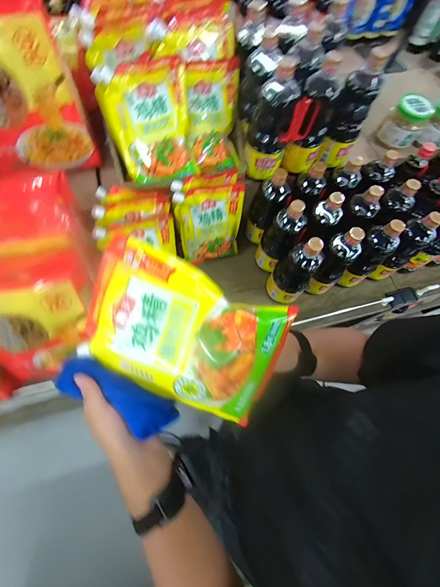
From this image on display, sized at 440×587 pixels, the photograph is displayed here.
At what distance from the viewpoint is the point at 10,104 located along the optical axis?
514mm

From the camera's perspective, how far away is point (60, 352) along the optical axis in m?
0.572

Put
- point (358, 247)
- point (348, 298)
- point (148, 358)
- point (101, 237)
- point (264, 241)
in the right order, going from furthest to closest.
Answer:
1. point (348, 298)
2. point (264, 241)
3. point (358, 247)
4. point (101, 237)
5. point (148, 358)

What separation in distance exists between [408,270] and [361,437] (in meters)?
0.764

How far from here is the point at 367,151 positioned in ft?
2.744

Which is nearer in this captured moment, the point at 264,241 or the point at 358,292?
the point at 264,241

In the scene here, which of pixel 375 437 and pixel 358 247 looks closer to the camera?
pixel 375 437

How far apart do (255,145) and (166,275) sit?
49.7cm

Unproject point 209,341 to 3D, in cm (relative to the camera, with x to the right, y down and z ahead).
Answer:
(-1.3, 5.8, 30.9)

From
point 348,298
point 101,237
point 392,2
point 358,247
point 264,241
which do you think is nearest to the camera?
point 101,237

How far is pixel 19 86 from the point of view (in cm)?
49.5

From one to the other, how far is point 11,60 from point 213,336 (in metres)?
0.636

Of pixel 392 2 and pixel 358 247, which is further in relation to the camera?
pixel 392 2

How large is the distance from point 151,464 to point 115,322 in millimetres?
175

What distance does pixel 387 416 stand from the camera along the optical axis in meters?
0.262

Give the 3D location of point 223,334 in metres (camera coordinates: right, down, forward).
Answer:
(0.004, 0.049, 0.308)

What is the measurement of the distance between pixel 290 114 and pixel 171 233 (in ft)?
1.300

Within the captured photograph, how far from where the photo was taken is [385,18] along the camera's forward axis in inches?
37.92

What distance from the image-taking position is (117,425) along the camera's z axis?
0.299 metres

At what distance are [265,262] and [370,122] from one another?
62.7cm

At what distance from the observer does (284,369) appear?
385 millimetres

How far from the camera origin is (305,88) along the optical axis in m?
0.558

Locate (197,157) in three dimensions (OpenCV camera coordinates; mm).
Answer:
(-59, -347, 651)
